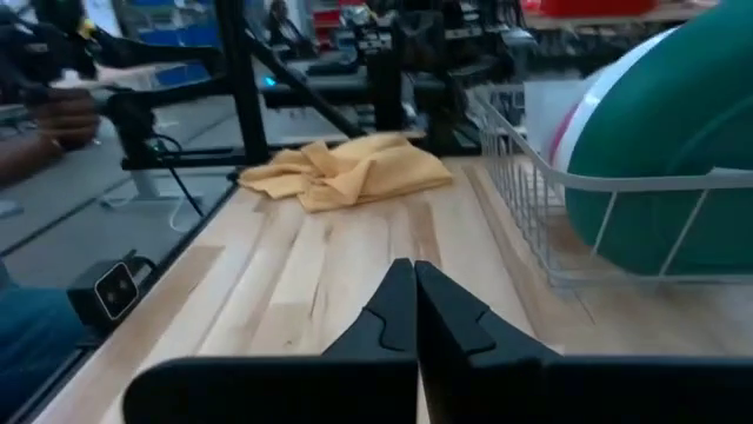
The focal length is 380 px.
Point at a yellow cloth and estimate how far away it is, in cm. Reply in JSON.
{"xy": [374, 169], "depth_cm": 57.2}
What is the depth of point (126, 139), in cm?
75.5
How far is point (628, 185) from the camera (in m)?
0.268
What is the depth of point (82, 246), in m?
1.698
